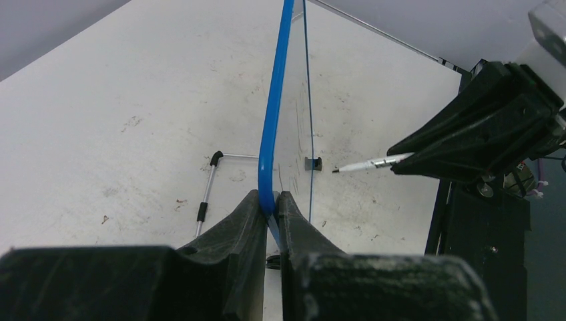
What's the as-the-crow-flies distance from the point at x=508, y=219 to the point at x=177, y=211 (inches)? Roughly 21.2 inches in a straight line.
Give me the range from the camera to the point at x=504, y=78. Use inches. Maybe 9.2 inches.
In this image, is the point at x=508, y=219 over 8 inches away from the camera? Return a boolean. true
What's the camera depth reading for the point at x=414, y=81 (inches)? Around 24.7 inches.
